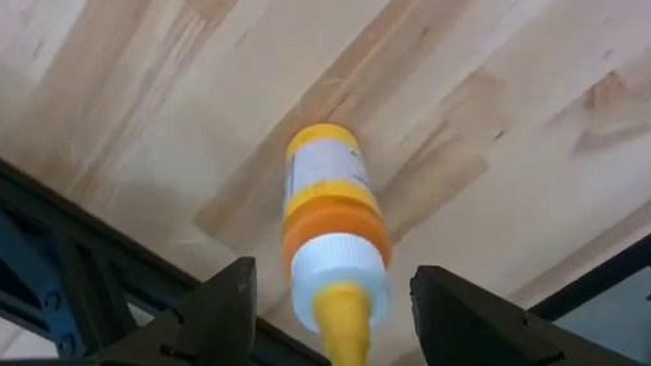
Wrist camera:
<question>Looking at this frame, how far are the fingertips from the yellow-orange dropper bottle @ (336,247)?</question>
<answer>0.8cm.</answer>
